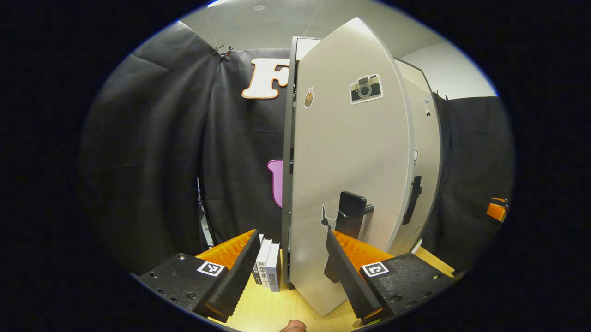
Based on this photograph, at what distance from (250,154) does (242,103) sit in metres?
0.282

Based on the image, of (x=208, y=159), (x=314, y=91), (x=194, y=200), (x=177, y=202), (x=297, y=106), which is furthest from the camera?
(x=208, y=159)

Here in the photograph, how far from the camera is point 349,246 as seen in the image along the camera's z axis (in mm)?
102

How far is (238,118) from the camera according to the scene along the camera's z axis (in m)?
0.623

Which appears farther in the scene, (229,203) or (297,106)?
(229,203)

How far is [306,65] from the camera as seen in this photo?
249 millimetres

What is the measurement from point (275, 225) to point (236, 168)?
15.36 inches

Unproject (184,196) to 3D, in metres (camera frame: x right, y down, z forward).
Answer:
(-0.443, 0.128, 0.461)

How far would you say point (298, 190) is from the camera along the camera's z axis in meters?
0.295

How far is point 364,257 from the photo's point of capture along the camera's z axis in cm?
8.3

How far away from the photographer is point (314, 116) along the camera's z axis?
0.232 metres

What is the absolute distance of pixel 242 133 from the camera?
0.637 meters

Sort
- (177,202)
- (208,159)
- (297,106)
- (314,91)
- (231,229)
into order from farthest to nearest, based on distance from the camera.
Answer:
(231,229)
(208,159)
(177,202)
(297,106)
(314,91)

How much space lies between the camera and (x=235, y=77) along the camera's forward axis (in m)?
0.584

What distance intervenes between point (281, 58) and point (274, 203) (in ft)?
2.857

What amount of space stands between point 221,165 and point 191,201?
23.7 cm

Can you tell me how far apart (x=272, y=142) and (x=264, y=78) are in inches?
14.59

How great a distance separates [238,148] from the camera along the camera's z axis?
25.41 inches

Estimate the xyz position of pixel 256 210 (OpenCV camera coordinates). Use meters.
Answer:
(-0.194, 0.245, 0.697)

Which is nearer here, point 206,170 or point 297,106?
point 297,106

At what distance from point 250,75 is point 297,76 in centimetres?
46.2

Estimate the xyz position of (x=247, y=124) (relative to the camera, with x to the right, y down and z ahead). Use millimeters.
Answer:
(-219, -229, 634)
